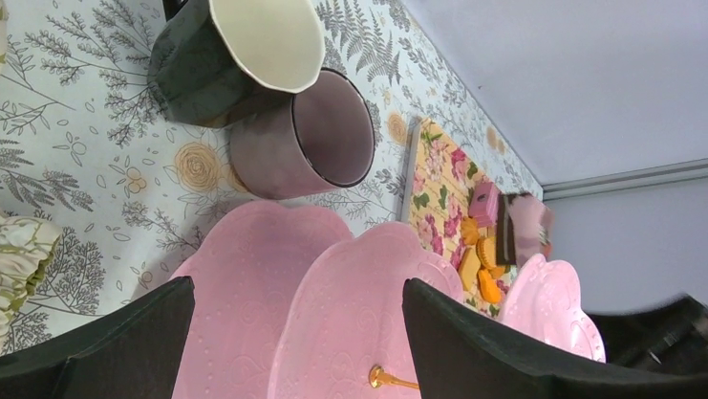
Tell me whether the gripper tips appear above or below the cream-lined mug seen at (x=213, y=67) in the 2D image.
Below.

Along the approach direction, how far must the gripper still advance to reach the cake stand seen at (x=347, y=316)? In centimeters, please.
4.2 centimeters.

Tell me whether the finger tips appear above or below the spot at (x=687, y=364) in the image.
Above.

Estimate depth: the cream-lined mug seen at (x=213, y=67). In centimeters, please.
22.7 centimeters.

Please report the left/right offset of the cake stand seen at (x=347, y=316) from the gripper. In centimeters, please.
Right 2.8 centimeters.

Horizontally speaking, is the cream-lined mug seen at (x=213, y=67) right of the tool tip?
No.

